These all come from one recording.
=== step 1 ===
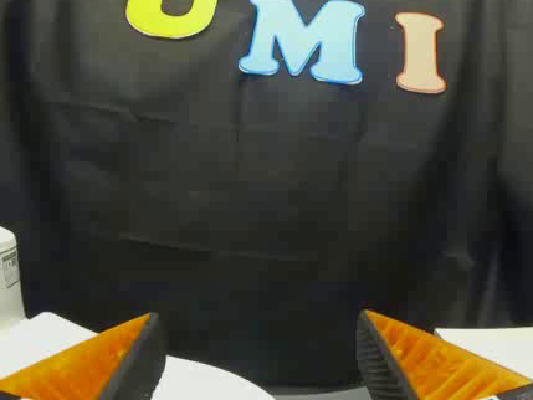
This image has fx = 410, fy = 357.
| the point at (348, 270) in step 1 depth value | 1.170 m. |
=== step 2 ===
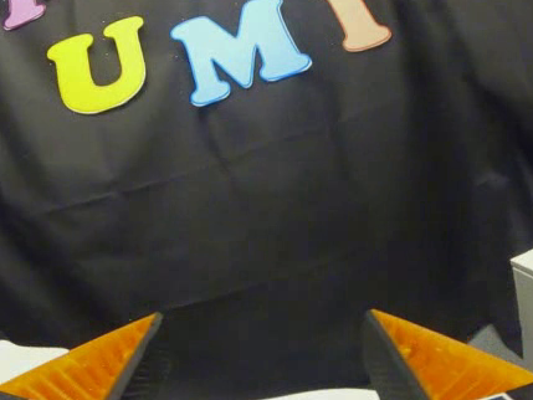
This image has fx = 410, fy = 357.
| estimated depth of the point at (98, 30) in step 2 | 1.100 m. |
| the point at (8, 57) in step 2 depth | 1.069 m. |
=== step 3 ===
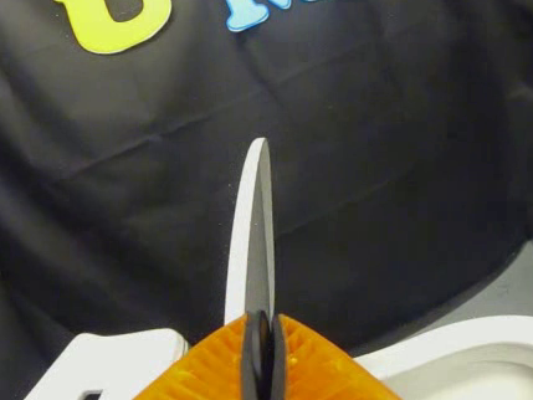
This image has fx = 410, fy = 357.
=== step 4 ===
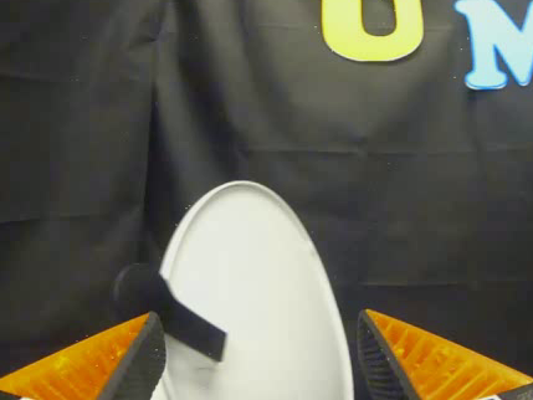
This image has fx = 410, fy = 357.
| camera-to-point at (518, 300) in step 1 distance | 1.000 m. |
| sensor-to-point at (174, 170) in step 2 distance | 1.094 m. |
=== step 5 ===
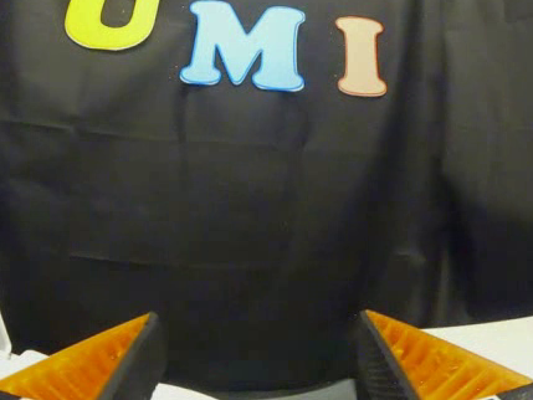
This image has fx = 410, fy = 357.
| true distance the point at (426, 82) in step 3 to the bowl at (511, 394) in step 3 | 0.929 m. |
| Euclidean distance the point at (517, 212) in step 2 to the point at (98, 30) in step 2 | 1.433 m. |
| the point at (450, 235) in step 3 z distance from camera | 1.121 m. |
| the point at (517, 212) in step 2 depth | 1.040 m. |
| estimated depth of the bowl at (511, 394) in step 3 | 0.374 m. |
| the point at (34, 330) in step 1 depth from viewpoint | 0.536 m. |
